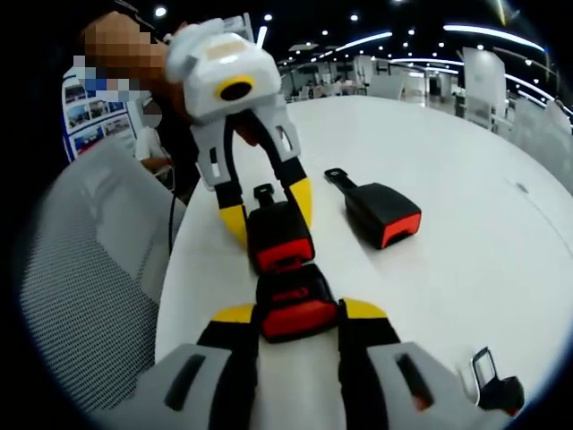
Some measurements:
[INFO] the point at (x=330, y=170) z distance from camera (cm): 26.7
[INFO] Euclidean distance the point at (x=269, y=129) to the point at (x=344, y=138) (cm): 30.1
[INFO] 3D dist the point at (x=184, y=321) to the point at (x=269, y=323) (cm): 8.9
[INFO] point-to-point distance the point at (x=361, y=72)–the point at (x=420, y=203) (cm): 631.8
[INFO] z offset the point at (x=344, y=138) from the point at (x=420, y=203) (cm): 21.0
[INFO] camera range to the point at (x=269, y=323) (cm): 9.9
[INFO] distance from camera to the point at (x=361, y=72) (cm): 420.3
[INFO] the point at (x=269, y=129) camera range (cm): 15.3
